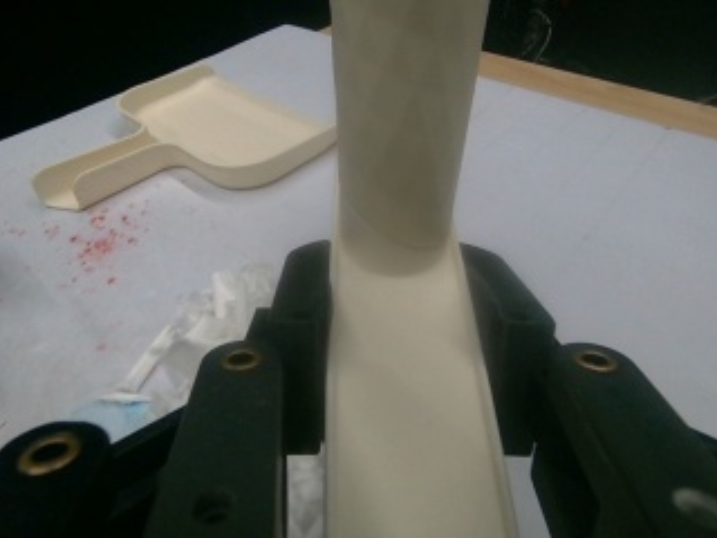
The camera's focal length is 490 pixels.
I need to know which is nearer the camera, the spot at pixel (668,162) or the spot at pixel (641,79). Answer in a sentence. Of the spot at pixel (668,162) and the spot at pixel (641,79), the shallower in depth is the spot at pixel (668,162).
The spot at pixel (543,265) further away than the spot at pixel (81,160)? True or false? false
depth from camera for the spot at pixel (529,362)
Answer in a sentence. The spot at pixel (529,362) has a depth from the camera of 79 mm.
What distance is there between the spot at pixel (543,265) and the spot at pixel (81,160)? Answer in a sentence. As the crow flies, the spot at pixel (543,265) to the spot at pixel (81,160) is 288 mm.
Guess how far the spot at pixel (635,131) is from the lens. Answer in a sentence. Seen from the camera, the spot at pixel (635,131) lies at a depth of 348 mm.
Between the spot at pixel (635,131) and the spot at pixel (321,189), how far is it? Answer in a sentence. The Euclidean distance from the spot at pixel (321,189) to the spot at pixel (635,131) measures 229 mm.
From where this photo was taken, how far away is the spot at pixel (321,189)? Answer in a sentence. The spot at pixel (321,189) appears at a camera distance of 309 mm.
